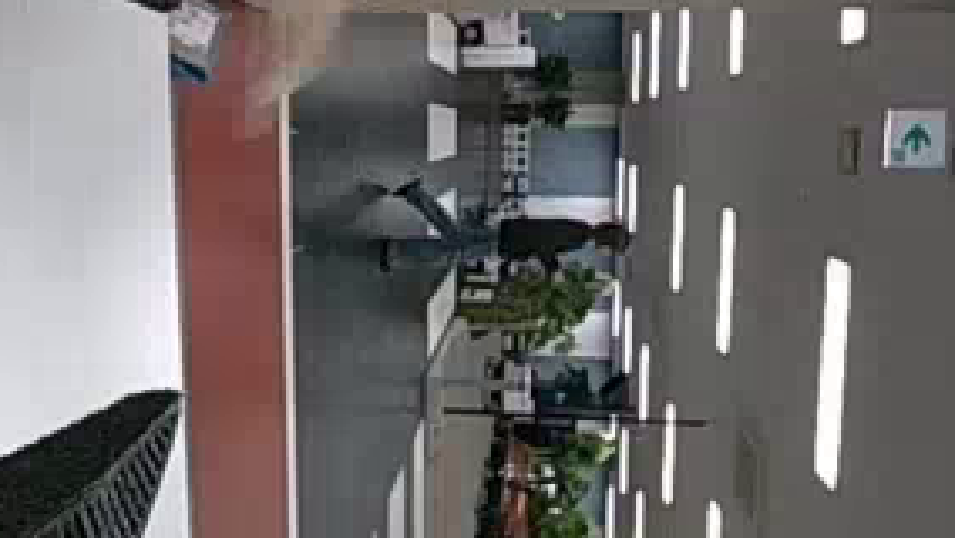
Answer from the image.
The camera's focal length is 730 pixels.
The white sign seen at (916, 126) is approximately 0.2 m in width.
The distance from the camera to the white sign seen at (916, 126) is 2.8 m.
